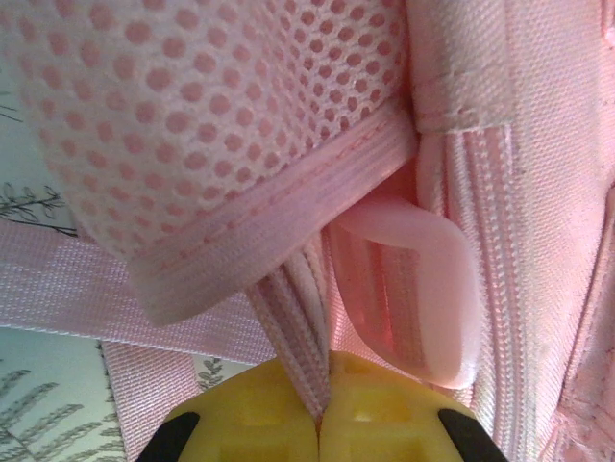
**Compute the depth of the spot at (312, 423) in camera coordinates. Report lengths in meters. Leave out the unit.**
0.062

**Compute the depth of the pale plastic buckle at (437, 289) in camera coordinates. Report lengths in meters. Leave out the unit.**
0.072

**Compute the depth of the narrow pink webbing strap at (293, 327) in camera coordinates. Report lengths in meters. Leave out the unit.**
0.064

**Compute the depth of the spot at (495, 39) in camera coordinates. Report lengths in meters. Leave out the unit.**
0.061

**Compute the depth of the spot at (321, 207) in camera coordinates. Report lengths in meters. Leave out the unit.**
0.063

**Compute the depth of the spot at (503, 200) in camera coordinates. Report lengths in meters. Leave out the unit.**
0.069

